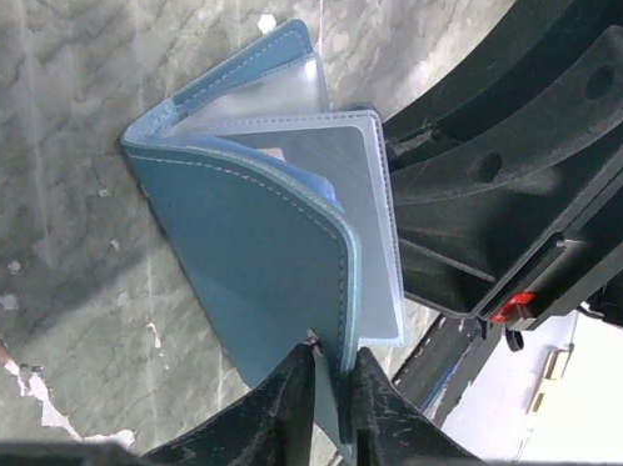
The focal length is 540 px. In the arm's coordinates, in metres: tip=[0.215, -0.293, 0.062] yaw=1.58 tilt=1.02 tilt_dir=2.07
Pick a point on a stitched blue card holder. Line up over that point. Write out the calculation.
Stitched blue card holder: at (253, 237)
Spot straight below the gripper: (249, 319)
Gap right in the picture ≈ -0.010 m
Gap up in the picture ≈ 0.033 m
Picture right, in the arm's axes = (cos(yaw), sin(yaw)) = (cos(1.58), sin(1.58)) = (-0.009, 1.000)
Picture up, in the arm's axes = (-sin(yaw), cos(yaw)) = (-1.000, -0.009)
Move = gap right · picture right + gap up · picture up = -0.010 · (-0.009, 1.000) + 0.033 · (-1.000, -0.009) = (-0.033, -0.010) m
Target = tip + move = (0.215, -0.293) + (-0.033, -0.010) = (0.182, -0.303) m
Distance to move = √((-0.033)² + (-0.010)²) = 0.034 m
Already lined up (within 0.02 m)? 0.034 ≥ 0.02, so no
